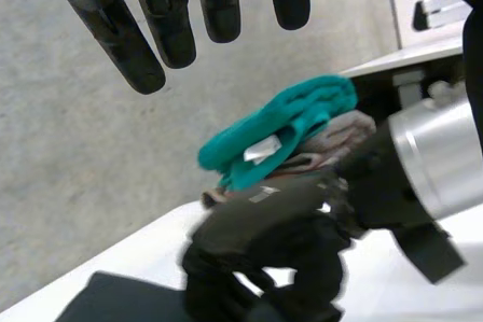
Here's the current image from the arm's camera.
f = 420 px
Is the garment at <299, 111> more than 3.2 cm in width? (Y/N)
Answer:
Y
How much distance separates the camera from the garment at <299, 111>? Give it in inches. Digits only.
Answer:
21.3
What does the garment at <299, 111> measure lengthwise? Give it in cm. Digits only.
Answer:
23.0
